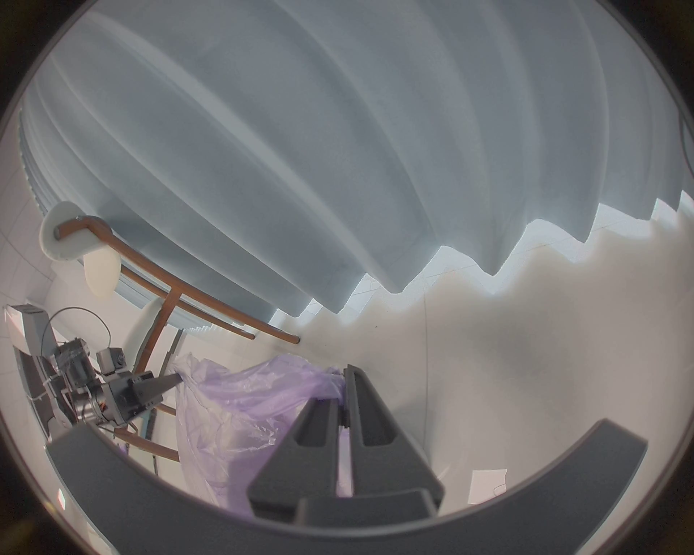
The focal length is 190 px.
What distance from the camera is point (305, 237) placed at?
1.250 ft

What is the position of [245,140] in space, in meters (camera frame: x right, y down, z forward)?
(-0.120, -0.163, 0.173)

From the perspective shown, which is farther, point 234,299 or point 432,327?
point 234,299

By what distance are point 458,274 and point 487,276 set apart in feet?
0.202

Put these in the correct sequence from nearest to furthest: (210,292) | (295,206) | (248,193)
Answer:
1. (248,193)
2. (295,206)
3. (210,292)

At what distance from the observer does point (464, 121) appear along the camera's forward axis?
0.406 feet

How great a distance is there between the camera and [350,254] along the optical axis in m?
0.444

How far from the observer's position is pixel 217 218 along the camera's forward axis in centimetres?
28.1

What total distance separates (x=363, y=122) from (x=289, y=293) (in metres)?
0.490

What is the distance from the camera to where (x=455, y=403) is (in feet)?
0.815

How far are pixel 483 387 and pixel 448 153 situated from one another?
344mm

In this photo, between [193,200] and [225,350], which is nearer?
[193,200]

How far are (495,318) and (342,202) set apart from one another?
0.330m

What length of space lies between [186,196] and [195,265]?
35.7 cm

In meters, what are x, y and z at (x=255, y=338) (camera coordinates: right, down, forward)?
(-0.420, 0.273, 0.784)

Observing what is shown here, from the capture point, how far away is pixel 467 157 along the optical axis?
0.516 ft

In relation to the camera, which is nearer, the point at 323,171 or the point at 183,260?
the point at 323,171

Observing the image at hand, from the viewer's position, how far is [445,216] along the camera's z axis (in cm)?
29.3

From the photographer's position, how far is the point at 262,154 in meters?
0.187

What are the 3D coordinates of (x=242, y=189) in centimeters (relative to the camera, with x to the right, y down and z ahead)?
(-18.7, -15.9, 29.0)

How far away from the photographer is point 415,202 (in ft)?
0.986

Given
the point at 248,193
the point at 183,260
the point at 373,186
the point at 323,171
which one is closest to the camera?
the point at 323,171

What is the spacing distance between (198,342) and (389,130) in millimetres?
2182
